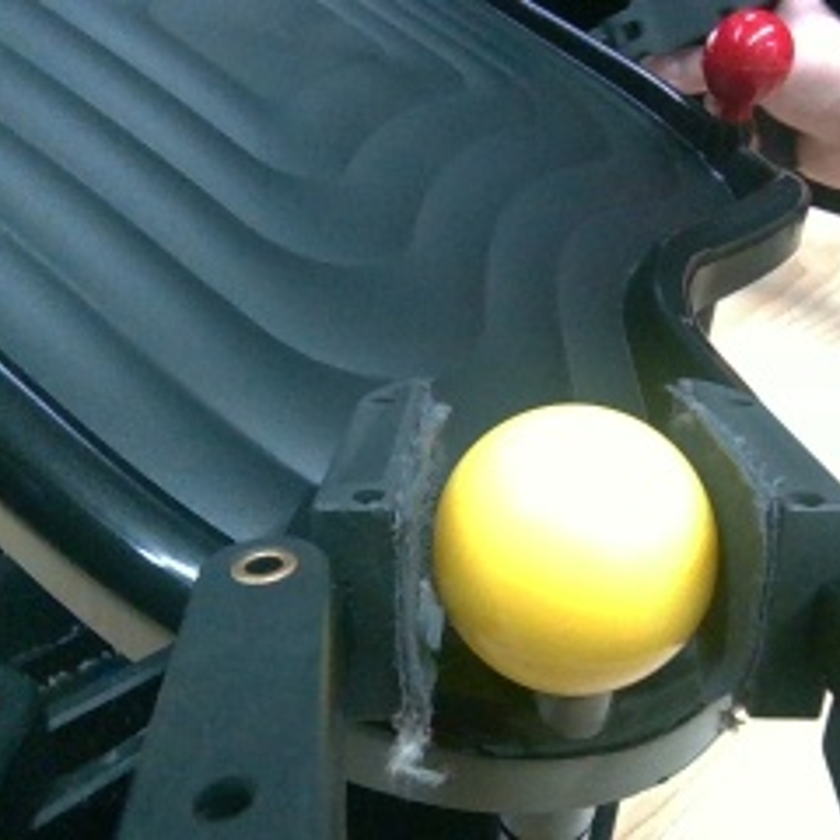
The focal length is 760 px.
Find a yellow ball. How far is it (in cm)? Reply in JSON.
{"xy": [572, 558], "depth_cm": 7.8}
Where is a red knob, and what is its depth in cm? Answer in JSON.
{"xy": [747, 47], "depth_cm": 26.7}
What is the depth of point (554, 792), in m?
0.099
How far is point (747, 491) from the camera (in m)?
0.079
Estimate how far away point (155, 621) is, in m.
0.087
